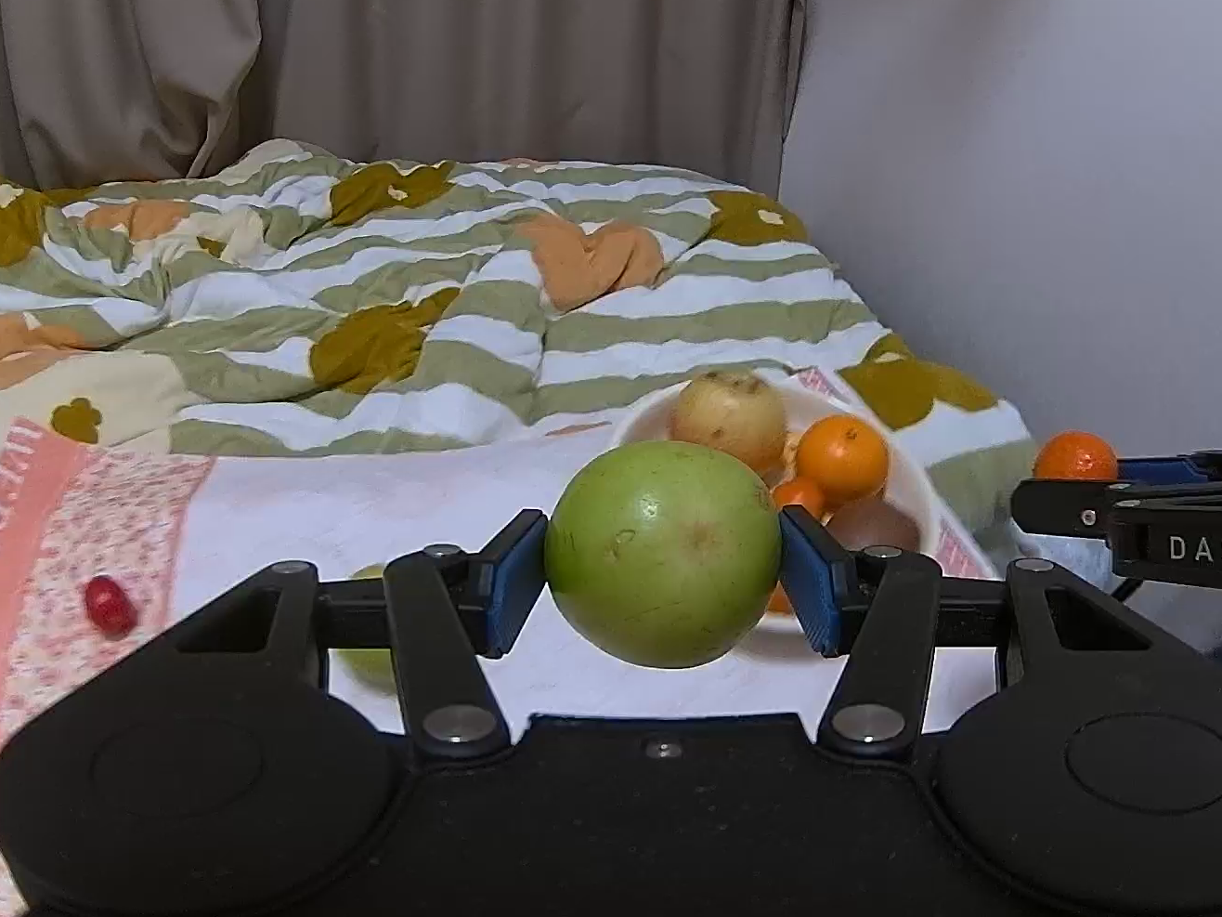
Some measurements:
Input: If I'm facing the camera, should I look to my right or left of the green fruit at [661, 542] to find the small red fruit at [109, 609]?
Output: Right
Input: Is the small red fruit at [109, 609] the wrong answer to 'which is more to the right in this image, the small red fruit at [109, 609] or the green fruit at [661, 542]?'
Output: Yes
